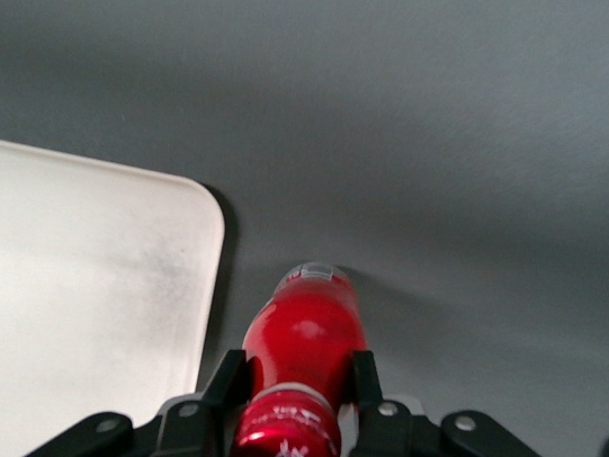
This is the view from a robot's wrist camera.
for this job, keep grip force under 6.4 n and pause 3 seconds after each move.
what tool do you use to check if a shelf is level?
a spirit level
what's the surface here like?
a plain grey surface
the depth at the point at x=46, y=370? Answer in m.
It's about 0.310 metres away.
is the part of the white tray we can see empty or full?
the part of the white tray in view is empty.
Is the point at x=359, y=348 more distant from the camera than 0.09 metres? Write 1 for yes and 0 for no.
1
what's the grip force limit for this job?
6.4 n
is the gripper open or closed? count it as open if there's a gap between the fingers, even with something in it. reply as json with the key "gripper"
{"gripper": "open"}
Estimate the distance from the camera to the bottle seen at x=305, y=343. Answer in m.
0.145 metres, roughly.
